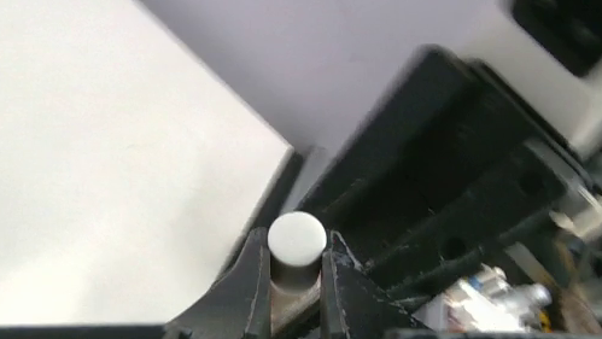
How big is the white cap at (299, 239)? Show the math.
Actual size ≈ 1.6 cm
Opposite edges: (268, 239), (326, 239)
Size in the image = 326 − 268 = 58 px
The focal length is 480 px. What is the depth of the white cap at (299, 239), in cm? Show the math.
Distance from the camera = focal length × actual size / size in the image = 480 × 1.6 / 58 = 13.2 cm
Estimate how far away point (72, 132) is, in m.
0.548
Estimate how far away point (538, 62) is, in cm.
17.1
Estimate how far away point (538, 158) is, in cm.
15.5
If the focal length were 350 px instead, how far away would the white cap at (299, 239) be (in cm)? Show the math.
Distance from the camera = focal length × actual size / size in the image = 350 × 1.6 / 58 = 9.7 cm
